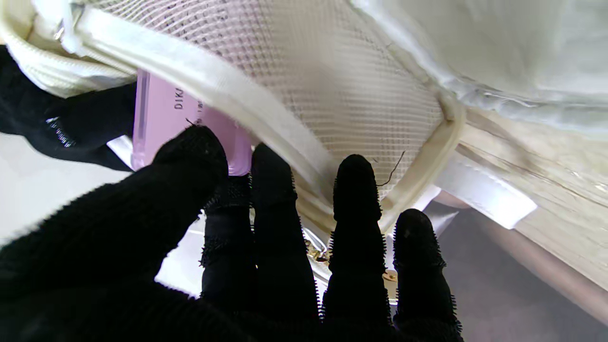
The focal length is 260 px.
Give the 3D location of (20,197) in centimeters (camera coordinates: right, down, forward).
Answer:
(-57.4, 3.6, 52.8)

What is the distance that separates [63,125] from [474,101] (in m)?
0.212

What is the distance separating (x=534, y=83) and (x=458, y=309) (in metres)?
0.325

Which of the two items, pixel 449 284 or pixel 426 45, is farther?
pixel 449 284

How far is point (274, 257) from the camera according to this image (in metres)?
0.107

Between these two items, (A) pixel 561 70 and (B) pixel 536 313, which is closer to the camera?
(A) pixel 561 70

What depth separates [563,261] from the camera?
311mm

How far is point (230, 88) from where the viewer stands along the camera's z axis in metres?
0.108

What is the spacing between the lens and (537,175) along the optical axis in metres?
0.175

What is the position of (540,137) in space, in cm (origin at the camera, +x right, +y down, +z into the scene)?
(13.0, -2.3, 13.7)

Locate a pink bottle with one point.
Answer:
[164, 117]

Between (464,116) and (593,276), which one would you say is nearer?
(464,116)

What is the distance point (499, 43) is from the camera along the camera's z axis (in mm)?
99

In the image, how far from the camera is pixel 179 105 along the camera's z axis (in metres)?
0.120

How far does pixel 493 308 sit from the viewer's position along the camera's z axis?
32.3 centimetres

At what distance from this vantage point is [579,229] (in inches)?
8.07

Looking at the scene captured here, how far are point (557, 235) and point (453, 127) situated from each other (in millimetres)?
203

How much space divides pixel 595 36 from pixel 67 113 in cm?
21.3
